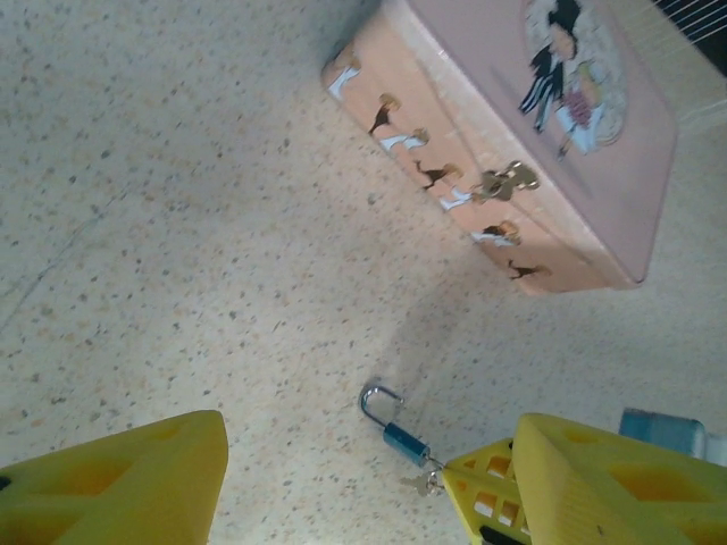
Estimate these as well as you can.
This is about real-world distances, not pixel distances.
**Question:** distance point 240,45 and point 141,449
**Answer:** Just about 24.3 cm.

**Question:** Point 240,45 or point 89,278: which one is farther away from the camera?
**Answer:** Point 240,45 is deeper.

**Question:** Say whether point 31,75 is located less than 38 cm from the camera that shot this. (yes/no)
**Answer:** Yes

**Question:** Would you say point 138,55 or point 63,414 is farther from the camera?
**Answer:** Point 138,55 is the farther one.

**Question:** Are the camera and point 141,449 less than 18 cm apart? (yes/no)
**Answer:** Yes

